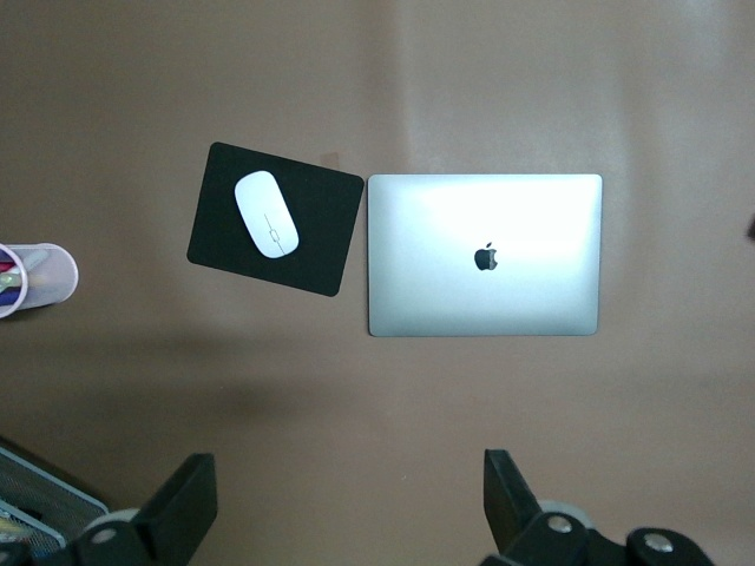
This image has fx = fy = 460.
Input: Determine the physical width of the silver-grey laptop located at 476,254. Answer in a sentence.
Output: I'd say 20.9 cm.
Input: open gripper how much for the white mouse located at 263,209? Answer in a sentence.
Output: It's about 5.5 cm across.
